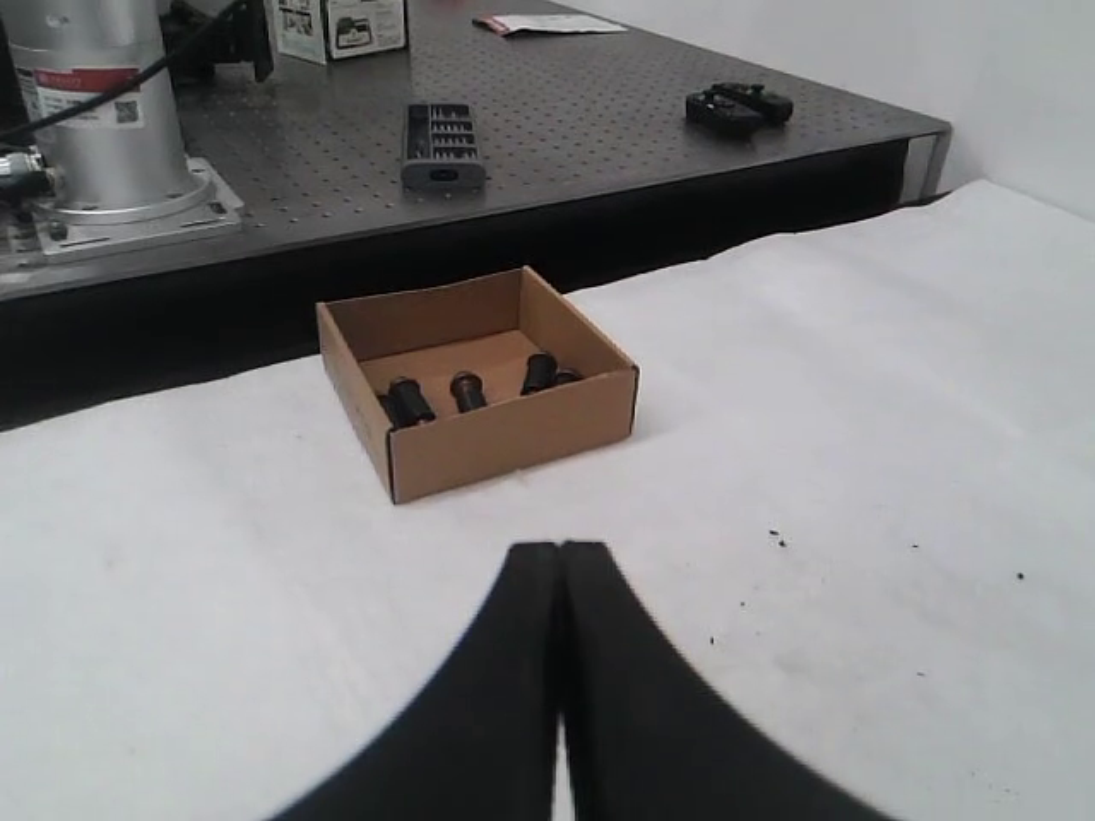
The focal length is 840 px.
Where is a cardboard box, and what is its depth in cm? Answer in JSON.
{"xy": [481, 325], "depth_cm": 59.3}
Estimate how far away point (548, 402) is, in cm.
45.9
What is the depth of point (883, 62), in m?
0.981
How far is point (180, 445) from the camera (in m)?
0.487
